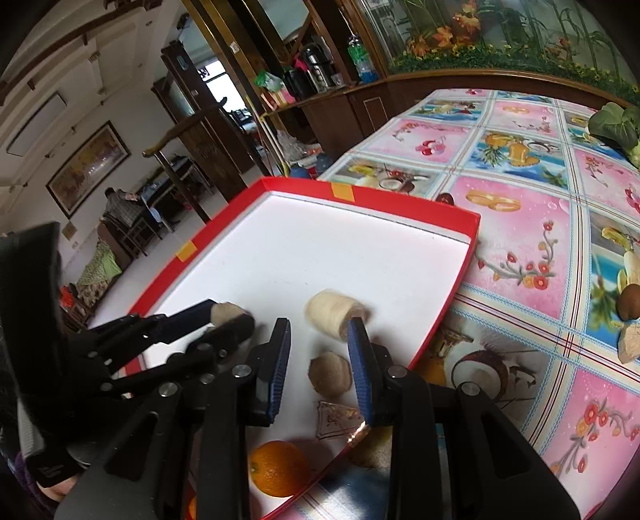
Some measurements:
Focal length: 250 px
the pale chunk at column 334, row 312 vs the orange at column 277, row 468 nearer camera: The orange.
the surface at column 158, row 145 vs the surface at column 372, row 286 nearer camera: The surface at column 372, row 286.
the surface at column 240, row 356 vs the surface at column 133, row 275 nearer camera: The surface at column 240, row 356.
